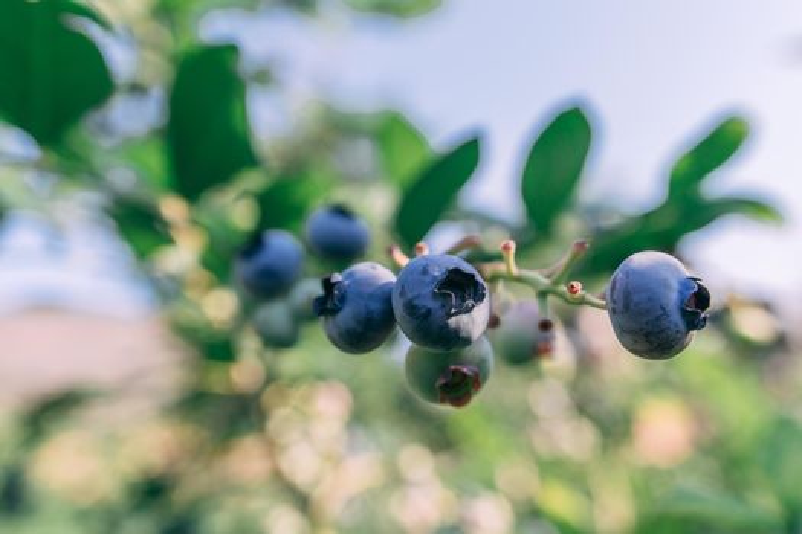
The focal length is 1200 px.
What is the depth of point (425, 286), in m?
0.17
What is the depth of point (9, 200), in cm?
30.6
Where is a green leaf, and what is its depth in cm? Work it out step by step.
Pixel: (208, 121)
Edge pixels: (196, 199), (211, 48)
Apparent size = sqrt((211 - 196)^2 + (199 - 48)^2) = 152 px
Physical size: about 3.0 cm
Depth = focal length * physical size / apparent size = 1200 * 3.0 / 152 = 23.7 cm
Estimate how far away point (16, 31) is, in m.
0.21
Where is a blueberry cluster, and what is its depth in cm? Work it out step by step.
Pixel: (451, 302)
Edge pixels: (240, 284), (703, 321)
Apparent size = sqrt((703 - 240)^2 + (321 - 284)^2) = 464 px
Physical size: about 7.2 cm
Depth = focal length * physical size / apparent size = 1200 * 7.2 / 464 = 18.6 cm
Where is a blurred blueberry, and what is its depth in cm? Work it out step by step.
Pixel: (449, 373)
Edge pixels: (407, 380), (492, 365)
Apparent size = sqrt((492 - 407)^2 + (380 - 365)^2) = 86 px
Physical size: about 1.4 cm
Depth = focal length * physical size / apparent size = 1200 * 1.4 / 86 = 19.5 cm
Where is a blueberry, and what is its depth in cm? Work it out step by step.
Pixel: (656, 305)
Edge pixels: (639, 252), (671, 356)
Apparent size = sqrt((671 - 639)^2 + (356 - 252)^2) = 109 px
Physical size: about 1.5 cm
Depth = focal length * physical size / apparent size = 1200 * 1.5 / 109 = 16.5 cm
